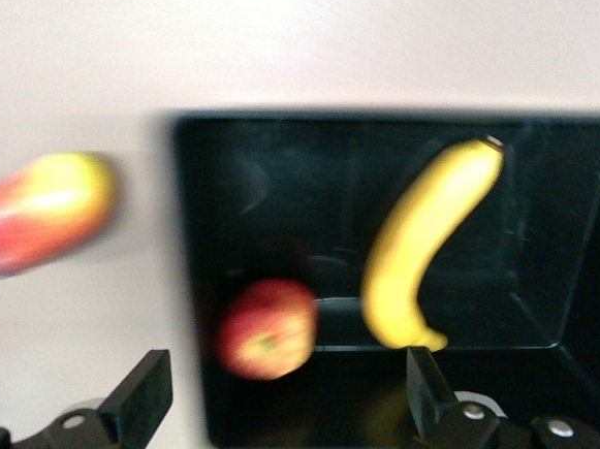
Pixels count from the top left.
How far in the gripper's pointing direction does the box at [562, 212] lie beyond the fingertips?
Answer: 16.9 centimeters
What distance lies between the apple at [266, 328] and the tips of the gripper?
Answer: 14.1 centimeters
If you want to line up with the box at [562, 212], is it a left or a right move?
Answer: right
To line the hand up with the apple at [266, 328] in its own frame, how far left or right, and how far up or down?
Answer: left by 2.7 centimeters / down by 4.2 centimeters
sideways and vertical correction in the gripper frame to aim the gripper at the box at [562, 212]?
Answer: right by 21.3 centimeters / up by 4.2 centimeters
